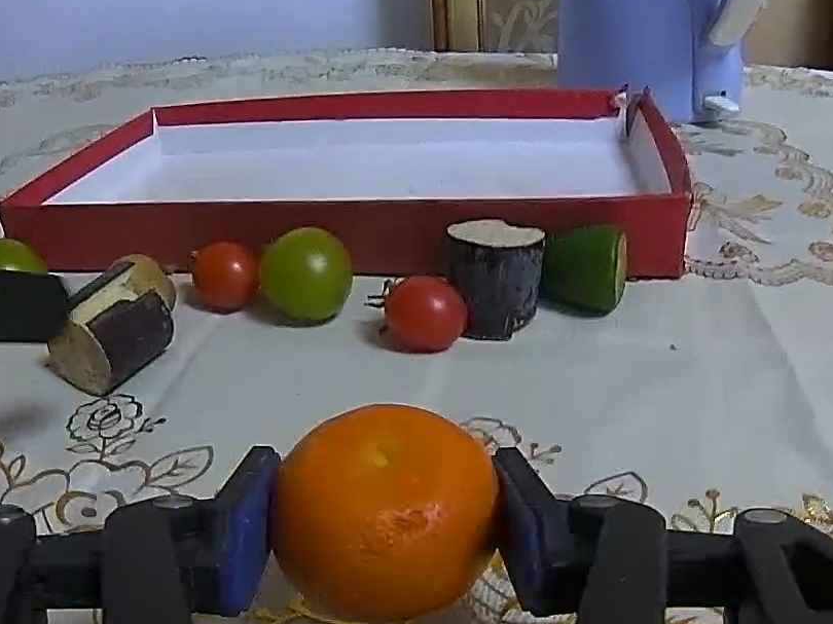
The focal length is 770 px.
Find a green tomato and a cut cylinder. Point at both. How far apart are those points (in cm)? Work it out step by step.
Green tomato: pixel (303, 266), depth: about 27.8 cm
Cut cylinder: pixel (493, 261), depth: about 26.2 cm
Offset in the image plane: about 6.6 cm
Depth offset = 27.8 - 26.2 = 1.6 cm
Distance = sqrt(offset in the image plane^2 + depth offset^2) = sqrt(6.6^2 + 1.6^2) = 6.8 cm
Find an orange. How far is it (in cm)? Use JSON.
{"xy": [384, 498], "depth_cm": 11.4}
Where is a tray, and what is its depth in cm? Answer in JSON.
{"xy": [378, 169], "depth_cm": 44.3}
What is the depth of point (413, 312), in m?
0.258
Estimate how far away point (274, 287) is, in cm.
28.1
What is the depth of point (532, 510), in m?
0.106
